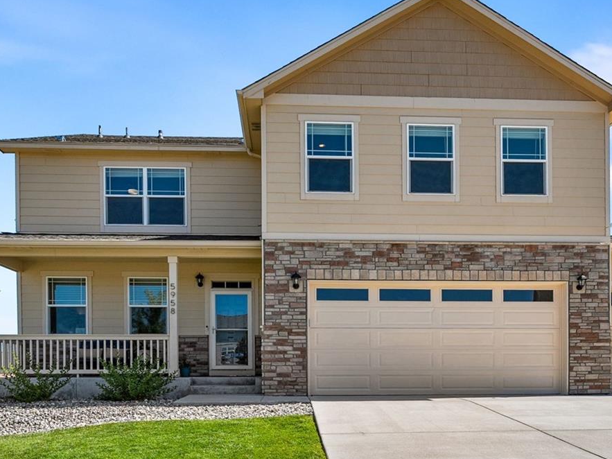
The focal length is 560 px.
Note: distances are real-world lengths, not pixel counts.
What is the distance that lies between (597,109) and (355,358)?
717cm

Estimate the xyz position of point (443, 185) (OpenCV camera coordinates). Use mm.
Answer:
(2806, -881, 11493)

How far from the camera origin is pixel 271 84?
1124 centimetres

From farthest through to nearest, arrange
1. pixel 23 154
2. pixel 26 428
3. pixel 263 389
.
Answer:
pixel 23 154 → pixel 263 389 → pixel 26 428

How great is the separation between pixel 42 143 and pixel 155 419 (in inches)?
308

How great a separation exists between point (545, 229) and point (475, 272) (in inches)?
67.5

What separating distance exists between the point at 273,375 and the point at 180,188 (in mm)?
5428

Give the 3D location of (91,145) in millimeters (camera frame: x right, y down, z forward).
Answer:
(-5049, -1957, 13271)

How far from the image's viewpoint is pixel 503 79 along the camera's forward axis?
11814 millimetres

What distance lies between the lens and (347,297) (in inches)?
444

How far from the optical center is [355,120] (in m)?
11.5

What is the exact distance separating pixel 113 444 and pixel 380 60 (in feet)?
28.7

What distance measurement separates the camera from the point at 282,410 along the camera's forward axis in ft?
29.8

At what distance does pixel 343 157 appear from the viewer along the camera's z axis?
11395mm

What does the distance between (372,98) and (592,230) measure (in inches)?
208

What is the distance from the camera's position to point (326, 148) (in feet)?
37.4

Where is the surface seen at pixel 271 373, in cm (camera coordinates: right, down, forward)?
(-69, 287, 1091)

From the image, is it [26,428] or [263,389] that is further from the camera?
[263,389]

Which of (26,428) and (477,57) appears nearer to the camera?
(26,428)

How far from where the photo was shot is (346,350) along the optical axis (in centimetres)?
1118

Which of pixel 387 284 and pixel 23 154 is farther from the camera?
pixel 23 154

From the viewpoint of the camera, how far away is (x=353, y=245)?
11176 mm

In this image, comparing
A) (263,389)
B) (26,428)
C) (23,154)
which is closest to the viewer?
(26,428)
